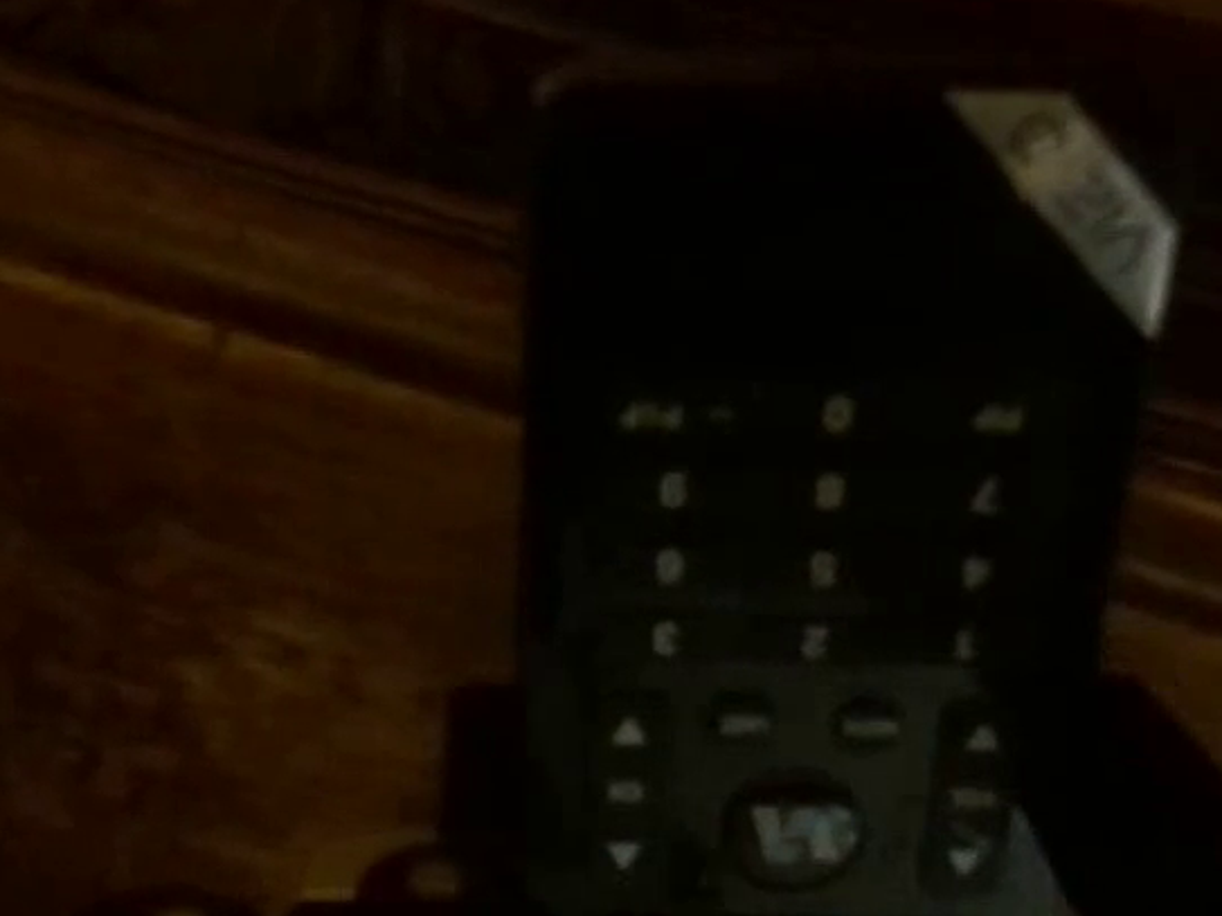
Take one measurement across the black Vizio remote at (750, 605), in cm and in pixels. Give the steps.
Physical size ≈ 5.3 cm
Edge pixels: (521, 595), (1098, 621)
Size in pixels = √((1098 − 521)² + (621 − 595)²) = 578 px
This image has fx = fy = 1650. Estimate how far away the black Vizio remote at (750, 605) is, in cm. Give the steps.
Distance from the camera = focal length × physical size ÷ size in pixels = 1650 × 5.3 ÷ 578 = 15.1 cm
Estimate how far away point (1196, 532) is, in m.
0.169
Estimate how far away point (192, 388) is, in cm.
18.6
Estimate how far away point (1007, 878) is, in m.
0.160
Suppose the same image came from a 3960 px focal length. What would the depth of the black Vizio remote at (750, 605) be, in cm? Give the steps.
Distance from the camera = focal length × physical size ÷ size in pixels = 3960 × 5.3 ÷ 578 = 36.3 cm
